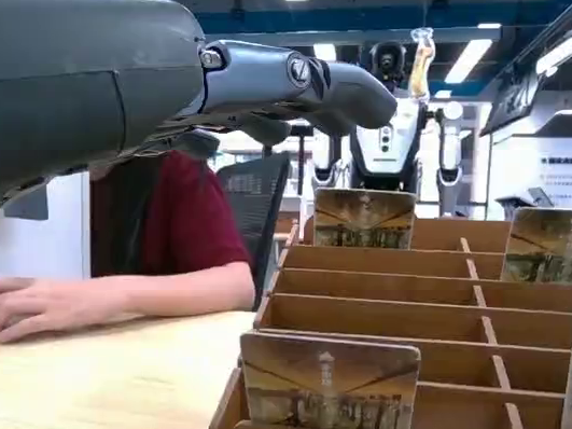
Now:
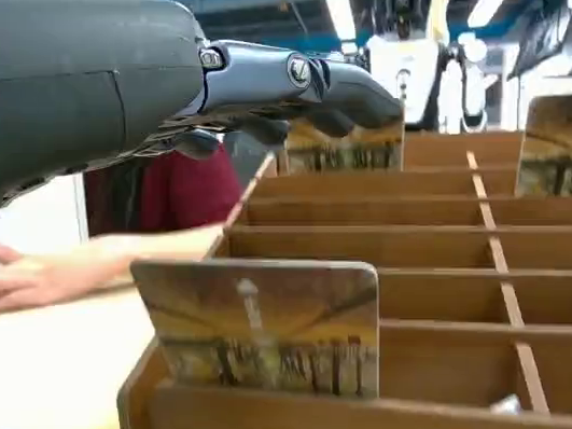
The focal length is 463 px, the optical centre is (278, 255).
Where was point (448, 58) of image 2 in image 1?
[428, 116]
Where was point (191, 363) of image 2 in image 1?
[267, 408]
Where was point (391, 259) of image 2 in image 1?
[406, 327]
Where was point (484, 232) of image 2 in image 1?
[478, 310]
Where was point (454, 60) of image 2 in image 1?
[433, 119]
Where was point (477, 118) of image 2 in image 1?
[453, 172]
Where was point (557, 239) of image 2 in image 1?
[533, 320]
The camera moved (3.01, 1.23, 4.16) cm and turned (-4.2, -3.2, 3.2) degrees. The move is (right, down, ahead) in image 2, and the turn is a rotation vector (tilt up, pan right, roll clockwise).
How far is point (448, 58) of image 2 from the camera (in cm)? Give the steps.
Same point in image 1: (428, 116)
Lens distortion: small
With the camera's turn undone = (428, 116) rotated by (4.2, 3.2, -3.2) degrees = (452, 66)
Disparity in y = 66 - 58 = 8 px, too small to triangulate
Depth by eye ≈ 194.0 cm
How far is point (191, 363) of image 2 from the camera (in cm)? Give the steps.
Same point in image 1: (267, 408)
Lens distortion: small
With the camera's turn undone = (267, 408) rotated by (4.2, 3.2, -3.2) degrees = (300, 371)
Disparity in x = 300 - 191 = 109 px
Pixels from centre = 300 - 278 = 22 px
Depth = (focal length × move right - pixels from centre × move ahead) / disparity = (463 × 3.01 - 22 × 4.16) / 109 = (1393.63 - 91.52) / 109 = 1302.11 / 109 = 11.9 cm
